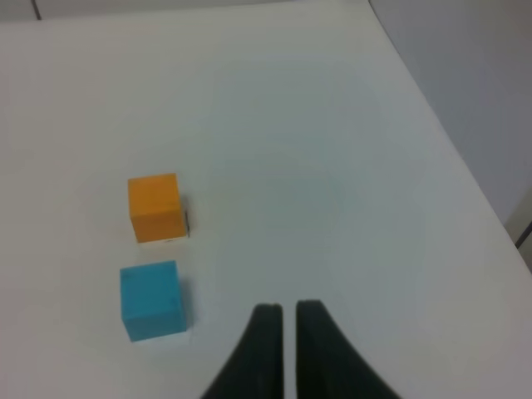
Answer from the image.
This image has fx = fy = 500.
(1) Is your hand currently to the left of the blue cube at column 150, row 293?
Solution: no
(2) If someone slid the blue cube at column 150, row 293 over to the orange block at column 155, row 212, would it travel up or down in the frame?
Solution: up
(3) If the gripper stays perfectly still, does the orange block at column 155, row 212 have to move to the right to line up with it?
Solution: yes
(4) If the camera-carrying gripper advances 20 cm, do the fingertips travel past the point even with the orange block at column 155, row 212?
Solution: no
